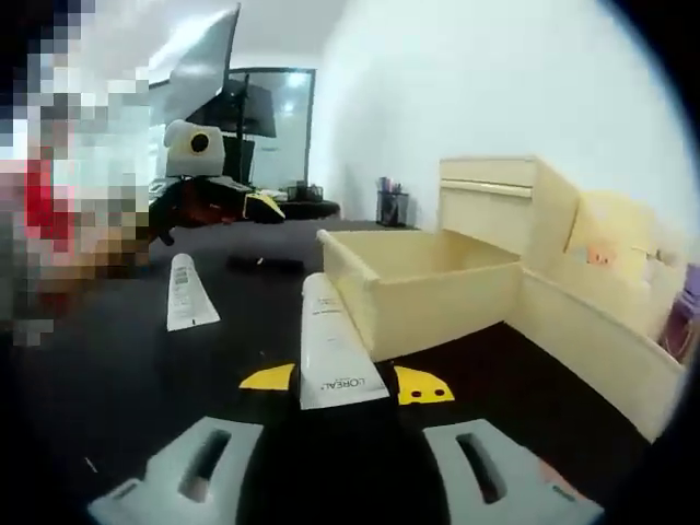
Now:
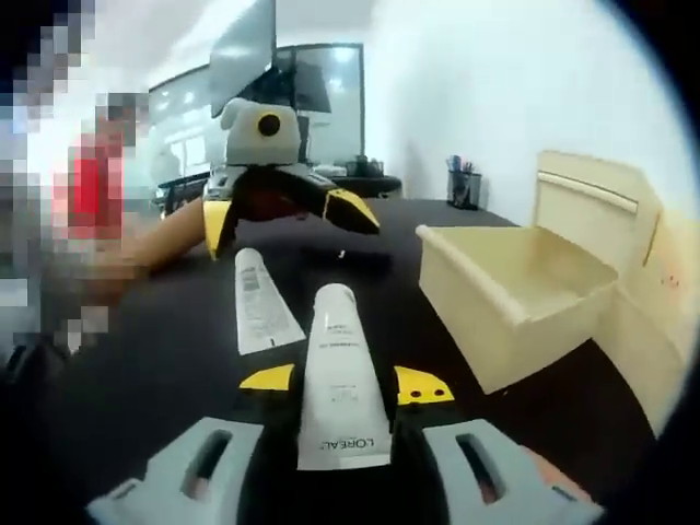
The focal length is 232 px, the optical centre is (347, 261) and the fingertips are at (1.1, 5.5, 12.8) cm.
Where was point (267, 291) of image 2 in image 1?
[193, 284]
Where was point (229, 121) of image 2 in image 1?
[169, 139]
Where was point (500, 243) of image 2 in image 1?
[397, 245]
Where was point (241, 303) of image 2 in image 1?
[172, 293]
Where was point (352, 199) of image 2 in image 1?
[265, 198]
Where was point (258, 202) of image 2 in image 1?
[191, 209]
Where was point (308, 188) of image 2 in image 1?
[231, 194]
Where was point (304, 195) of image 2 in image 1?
[228, 201]
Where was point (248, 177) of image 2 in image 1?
[180, 186]
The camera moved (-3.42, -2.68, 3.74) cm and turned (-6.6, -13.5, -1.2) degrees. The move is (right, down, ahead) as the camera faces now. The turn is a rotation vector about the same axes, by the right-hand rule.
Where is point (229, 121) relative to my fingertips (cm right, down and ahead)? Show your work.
In image 1: (169, 139)
Lens distortion: too large to triangulate
Depth by eye ~ 17.3 cm
Right of the camera ~ -11.5 cm
Down from the camera ~ -13.6 cm
From the fingertips = (right, down, depth) - fingertips = (-11.5, -13.6, 17.3) - (1.1, 5.5, 12.8) = (-12.6, -19.1, 4.5) cm
Would the fingertips close on that exact spot? no
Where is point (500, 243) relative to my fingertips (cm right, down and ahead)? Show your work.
In image 1: (397, 245)
Lens distortion: too large to triangulate
Depth by eye ~ 18.8 cm
Right of the camera ~ 14.7 cm
Down from the camera ~ -1.8 cm
From the fingertips = (right, down, depth) - fingertips = (14.7, -1.8, 18.8) - (1.1, 5.5, 12.8) = (13.6, -7.3, 6.0) cm
Would the fingertips close on that exact spot? no
